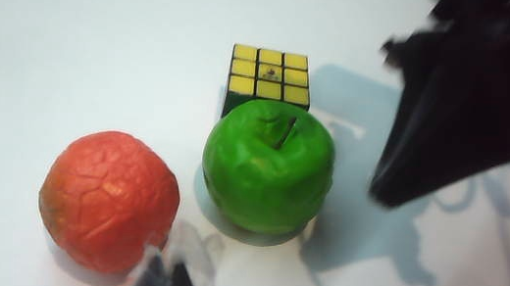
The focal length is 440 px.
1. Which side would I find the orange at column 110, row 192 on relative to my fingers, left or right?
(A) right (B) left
(B)
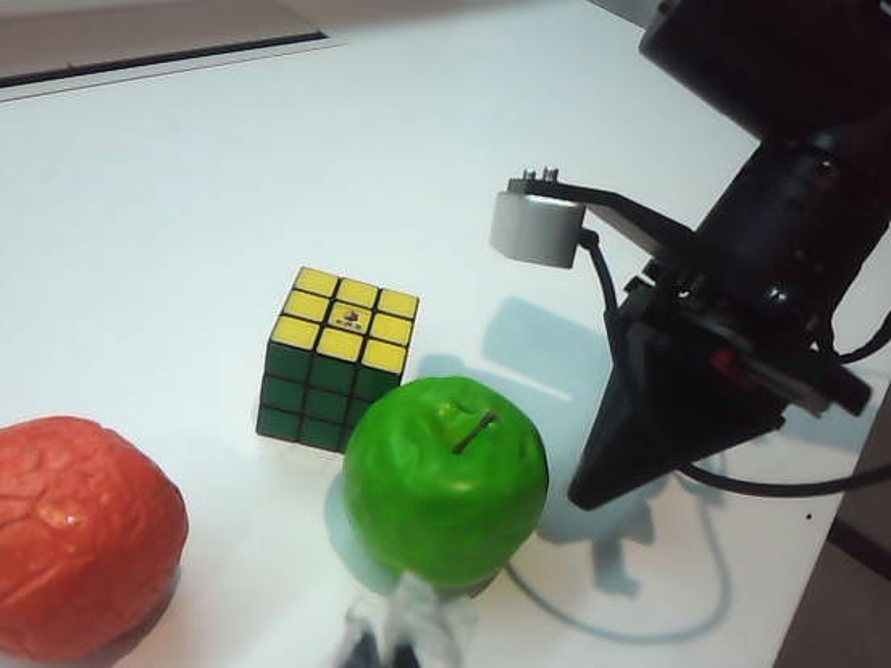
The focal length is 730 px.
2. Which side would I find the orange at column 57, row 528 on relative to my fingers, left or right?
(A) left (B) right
(A)
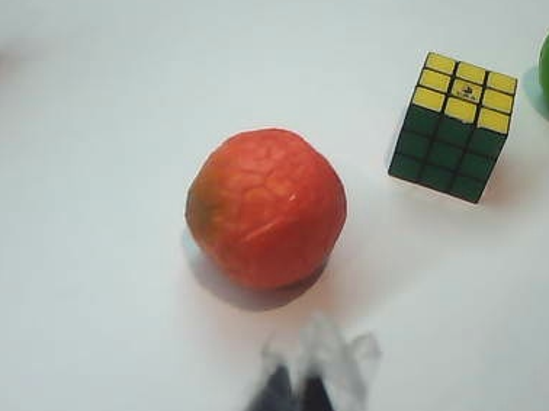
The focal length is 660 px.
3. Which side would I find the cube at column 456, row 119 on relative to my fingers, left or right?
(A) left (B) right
(B)
